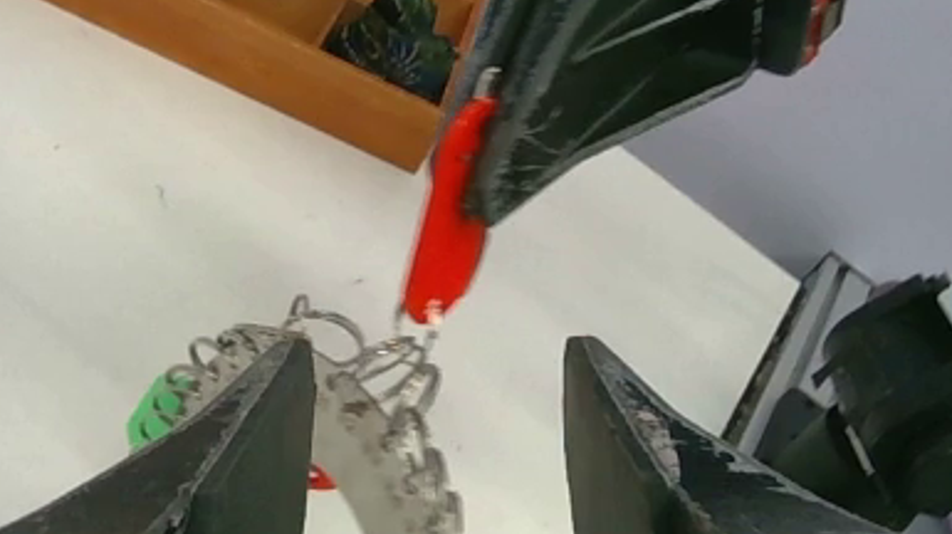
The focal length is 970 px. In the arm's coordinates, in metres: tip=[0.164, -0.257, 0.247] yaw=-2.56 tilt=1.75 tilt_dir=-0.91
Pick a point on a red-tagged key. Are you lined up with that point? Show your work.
Red-tagged key: pixel (448, 248)
Where the gripper would land if it went straight down: below the picture
Error right in the picture ≈ 0.009 m
Error up in the picture ≈ 0.046 m
Picture right, in the arm's axes = (cos(yaw), sin(yaw)) = (cos(-2.56), sin(-2.56)) = (-0.836, -0.549)
Picture up, in the arm's axes = (-sin(yaw), cos(yaw)) = (0.549, -0.836)
Move = error right × picture right + error up × picture up = 0.009 × (-0.836, -0.549) + 0.046 × (0.549, -0.836) = (0.018, -0.043) m
Target = tip + move = (0.164, -0.257) + (0.018, -0.043) = (0.182, -0.300) m
Length of the move = √(0.018² + (-0.043)²) = 0.047 m
Lined up (within 0.02 m)? 0.047 ≥ 0.02, so no
